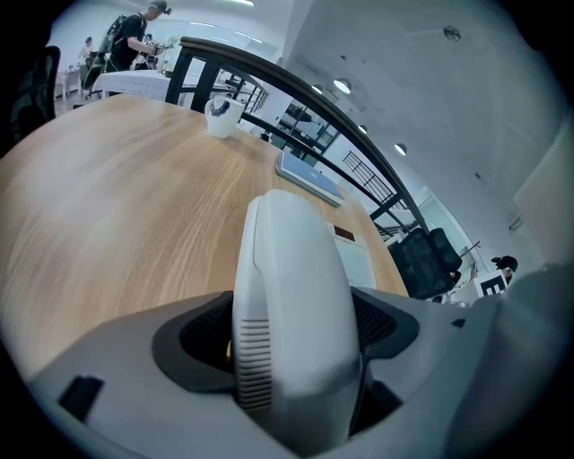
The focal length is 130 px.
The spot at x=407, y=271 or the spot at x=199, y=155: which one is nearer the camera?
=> The spot at x=199, y=155
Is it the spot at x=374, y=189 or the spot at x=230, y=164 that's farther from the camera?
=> The spot at x=374, y=189
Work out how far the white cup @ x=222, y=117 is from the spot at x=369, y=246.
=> 0.517 m
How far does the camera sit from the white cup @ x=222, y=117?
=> 0.238 m
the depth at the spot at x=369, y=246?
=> 0.372 m
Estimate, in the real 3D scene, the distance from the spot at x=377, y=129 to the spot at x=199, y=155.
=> 6.214 m
